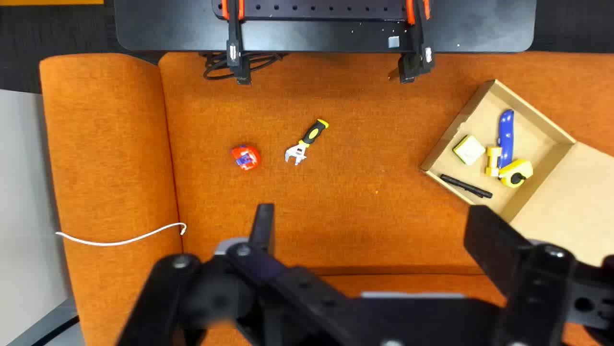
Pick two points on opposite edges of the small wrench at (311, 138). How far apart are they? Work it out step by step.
Actual span: about 10.8 cm
Edges: (294, 156), (327, 123)
Apparent span = sqrt((327 - 294)^2 + (156 - 123)^2) = 47 px
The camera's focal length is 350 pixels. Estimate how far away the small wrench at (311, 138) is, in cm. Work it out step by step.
Distance = focal length * actual span / apparent span = 350 * 10.8 / 47 = 80.4 cm
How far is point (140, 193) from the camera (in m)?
0.743
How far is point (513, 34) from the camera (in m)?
0.556
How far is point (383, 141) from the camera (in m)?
0.839
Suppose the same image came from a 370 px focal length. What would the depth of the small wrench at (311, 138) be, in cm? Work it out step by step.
Distance = focal length * actual span / apparent span = 370 * 10.8 / 47 = 85.0 cm
